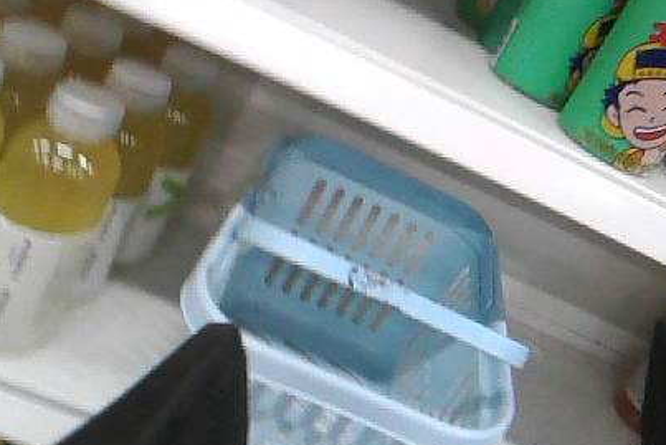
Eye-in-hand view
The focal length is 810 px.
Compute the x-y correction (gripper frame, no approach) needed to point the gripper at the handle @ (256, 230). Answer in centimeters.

Left 9.4 cm, down 10.8 cm

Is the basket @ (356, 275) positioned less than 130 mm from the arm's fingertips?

No

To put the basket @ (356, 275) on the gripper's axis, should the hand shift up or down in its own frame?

Down

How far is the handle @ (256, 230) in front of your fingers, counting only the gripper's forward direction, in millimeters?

276 mm

